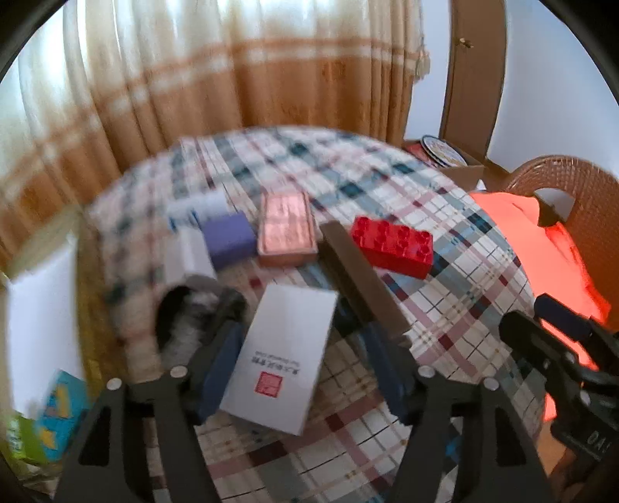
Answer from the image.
**Question:** which is deeper the point at 290,76 or the point at 225,274
**Answer:** The point at 290,76.

**Question:** closest to cam between the point at 180,233 and the point at 280,75?
**Answer:** The point at 180,233.

**Question:** Which of the point at 305,413 and the point at 276,293 is at the greater distance from the camera?
**Answer:** The point at 276,293.

**Question:** dist the point at 180,233 to the point at 280,75? Roughly is fine.
**Answer:** 583mm.

**Question:** Need depth of the point at 380,420 from the camera. Roughly is fine.
**Answer:** 101mm.

